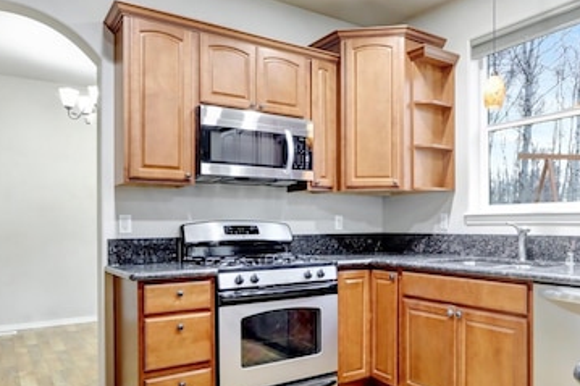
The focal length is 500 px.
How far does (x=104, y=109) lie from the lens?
124 inches

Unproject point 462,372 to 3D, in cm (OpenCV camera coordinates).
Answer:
(92, 96, 253)

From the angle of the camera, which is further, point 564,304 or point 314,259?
point 314,259

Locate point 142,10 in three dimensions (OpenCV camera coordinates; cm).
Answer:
(-77, -98, 294)

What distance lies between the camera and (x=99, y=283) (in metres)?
3.28

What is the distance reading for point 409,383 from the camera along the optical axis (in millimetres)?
2885

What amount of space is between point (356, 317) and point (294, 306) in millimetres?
477

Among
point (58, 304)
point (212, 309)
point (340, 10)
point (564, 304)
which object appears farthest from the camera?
point (58, 304)

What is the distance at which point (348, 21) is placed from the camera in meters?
4.16

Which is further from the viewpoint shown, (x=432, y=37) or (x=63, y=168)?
(x=63, y=168)

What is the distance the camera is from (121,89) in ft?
9.83

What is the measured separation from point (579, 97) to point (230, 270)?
228cm

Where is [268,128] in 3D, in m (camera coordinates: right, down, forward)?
(-0.11, -0.40, 3.26)

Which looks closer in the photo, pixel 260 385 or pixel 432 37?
pixel 260 385

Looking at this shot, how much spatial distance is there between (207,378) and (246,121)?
1.51 meters

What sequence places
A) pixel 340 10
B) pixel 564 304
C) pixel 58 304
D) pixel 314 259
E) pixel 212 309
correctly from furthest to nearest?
pixel 58 304 > pixel 340 10 > pixel 314 259 > pixel 212 309 > pixel 564 304

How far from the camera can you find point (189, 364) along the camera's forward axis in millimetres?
2642

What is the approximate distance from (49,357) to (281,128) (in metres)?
2.85

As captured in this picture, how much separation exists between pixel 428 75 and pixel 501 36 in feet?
1.79

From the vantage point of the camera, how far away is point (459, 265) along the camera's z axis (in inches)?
104

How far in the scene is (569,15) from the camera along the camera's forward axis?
283 cm

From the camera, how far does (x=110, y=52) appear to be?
3.19 m

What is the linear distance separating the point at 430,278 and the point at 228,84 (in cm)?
168
